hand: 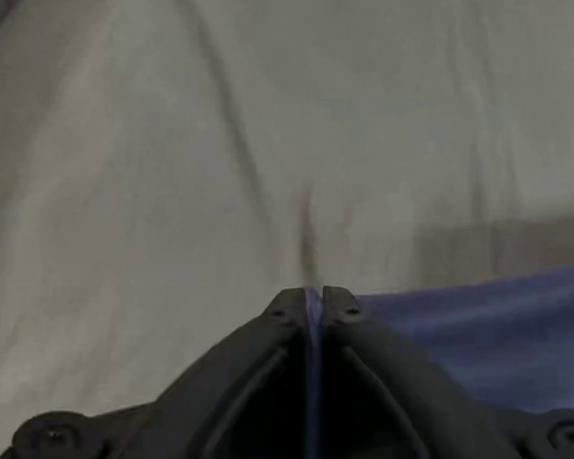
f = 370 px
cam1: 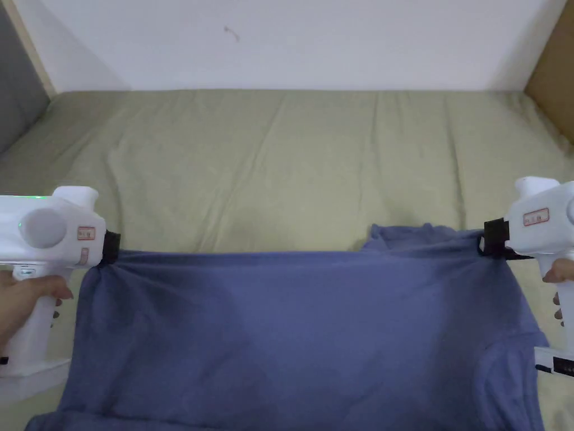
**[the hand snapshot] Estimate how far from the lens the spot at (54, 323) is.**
8.9 inches

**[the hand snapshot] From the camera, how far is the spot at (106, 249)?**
9.4 inches

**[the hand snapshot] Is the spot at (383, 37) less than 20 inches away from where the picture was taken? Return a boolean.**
true

